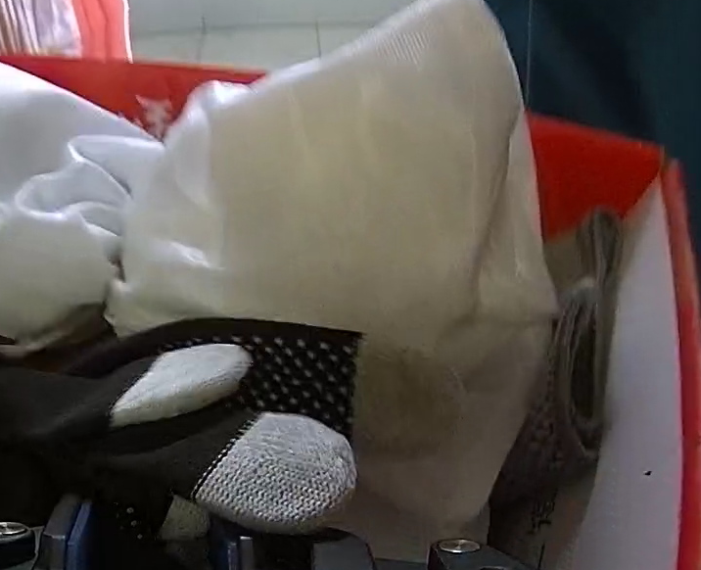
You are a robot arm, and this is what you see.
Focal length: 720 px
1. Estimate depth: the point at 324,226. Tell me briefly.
The depth is 6.4 inches.
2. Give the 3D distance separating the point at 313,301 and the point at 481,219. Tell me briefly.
approx 1.7 inches
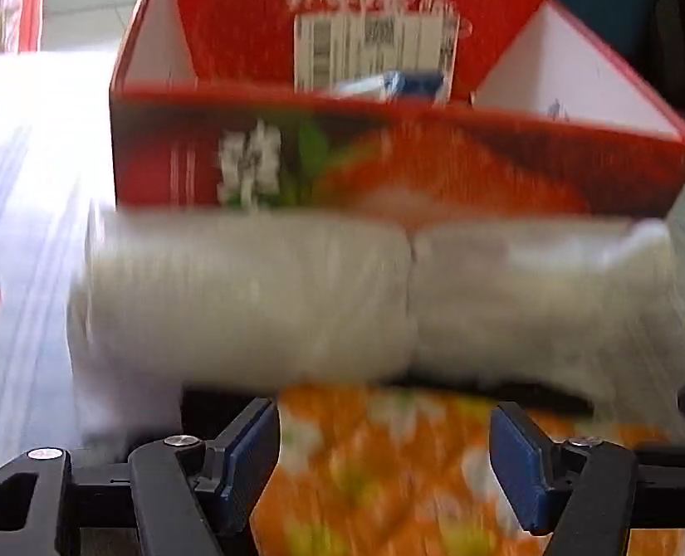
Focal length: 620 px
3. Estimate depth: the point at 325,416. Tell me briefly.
The depth is 8.8 inches.
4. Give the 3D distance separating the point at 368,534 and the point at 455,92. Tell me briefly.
approx 15.8 inches
